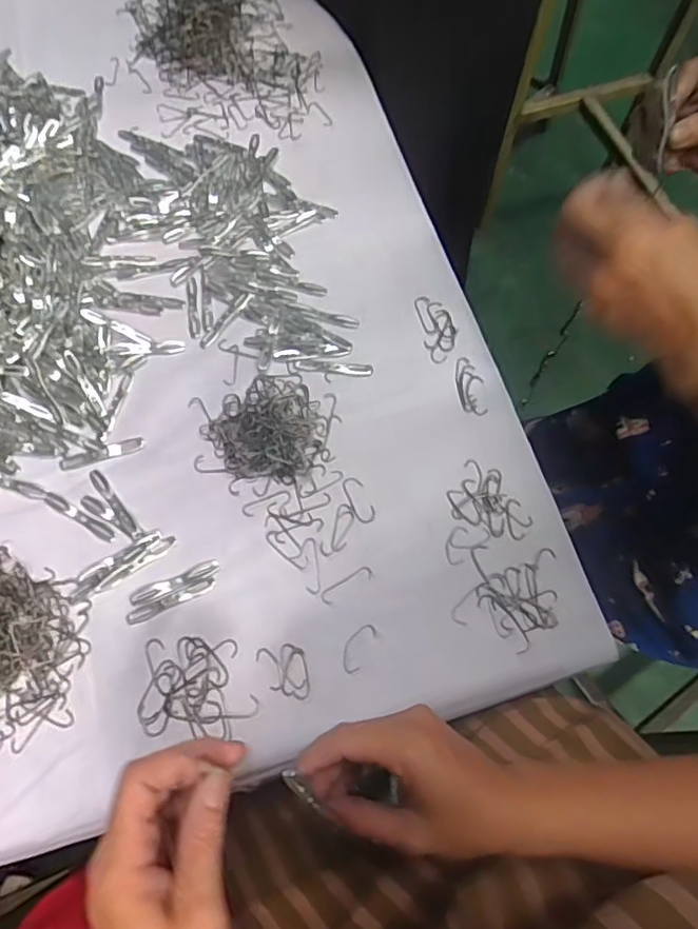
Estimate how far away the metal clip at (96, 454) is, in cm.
50.3
